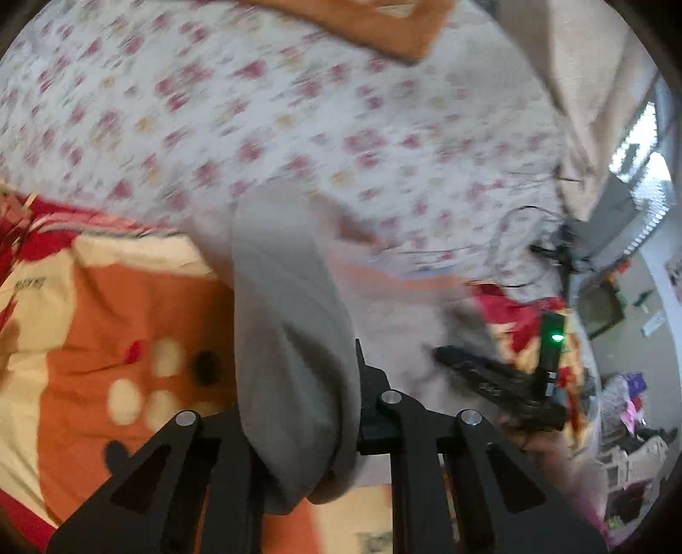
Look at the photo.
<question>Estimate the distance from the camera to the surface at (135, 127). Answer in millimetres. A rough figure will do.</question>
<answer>207</answer>
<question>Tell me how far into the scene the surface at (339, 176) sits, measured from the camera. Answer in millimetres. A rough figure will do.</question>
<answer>321</answer>
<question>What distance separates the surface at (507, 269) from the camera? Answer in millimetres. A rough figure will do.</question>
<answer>522</answer>
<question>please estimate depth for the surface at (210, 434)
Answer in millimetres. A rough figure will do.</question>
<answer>61</answer>
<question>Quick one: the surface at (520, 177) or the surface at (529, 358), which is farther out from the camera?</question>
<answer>surface at (520, 177)</answer>
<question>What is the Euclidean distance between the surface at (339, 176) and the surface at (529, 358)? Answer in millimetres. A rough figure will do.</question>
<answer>485</answer>
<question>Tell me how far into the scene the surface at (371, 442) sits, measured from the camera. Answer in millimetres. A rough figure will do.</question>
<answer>65</answer>
